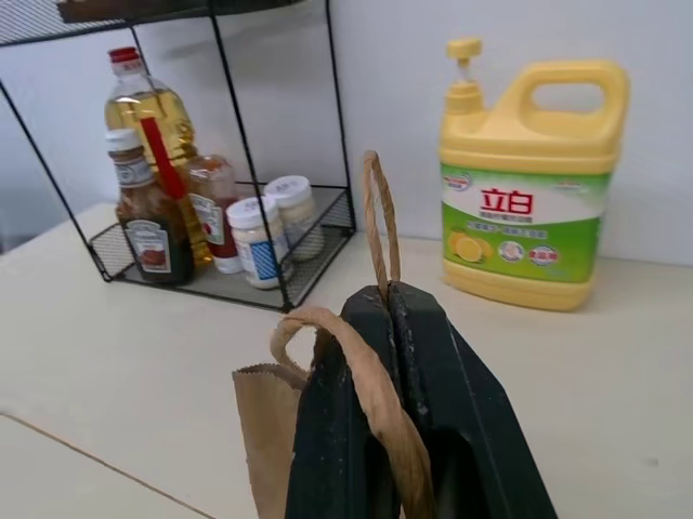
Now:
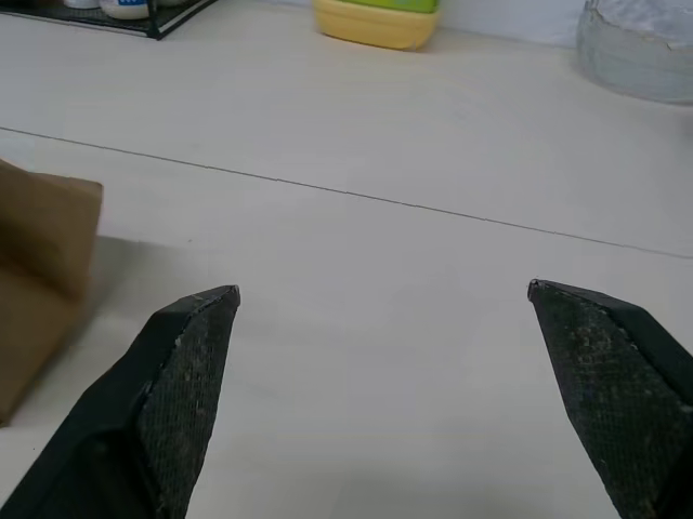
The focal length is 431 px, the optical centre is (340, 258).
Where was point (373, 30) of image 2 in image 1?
[517, 295]
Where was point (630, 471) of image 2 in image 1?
on the gripper
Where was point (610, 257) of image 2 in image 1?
out of view
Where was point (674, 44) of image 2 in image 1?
out of view
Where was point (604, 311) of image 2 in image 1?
on the gripper
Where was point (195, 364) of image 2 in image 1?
on the gripper
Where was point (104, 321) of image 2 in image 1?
out of view
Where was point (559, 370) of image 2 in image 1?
on the gripper
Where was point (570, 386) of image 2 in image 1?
on the gripper
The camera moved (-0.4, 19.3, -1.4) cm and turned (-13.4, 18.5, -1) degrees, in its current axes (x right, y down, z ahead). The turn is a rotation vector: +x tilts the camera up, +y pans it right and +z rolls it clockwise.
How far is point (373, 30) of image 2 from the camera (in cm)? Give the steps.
In image 1: (517, 295)
Lens distortion: small
Corrected for the turn = (517, 295) rotated by (13.4, -18.5, 1) degrees = (369, 195)
Shift in y = 195 − 30 = 165 px
Pixels from centre = 195 − 258 = -63 px
Depth = (focal length × move down − pixels from centre × move ahead) / shift = (431 × 19.3 − (-63) × (-1.4)) / 165 = (8318.3 − 88.2) / 165 = 8230.1 / 165 = 49.9 cm
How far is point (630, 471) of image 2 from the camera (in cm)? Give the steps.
In image 1: it moves with the camera, so can't triangulate
Depth ≈ 6.8 cm
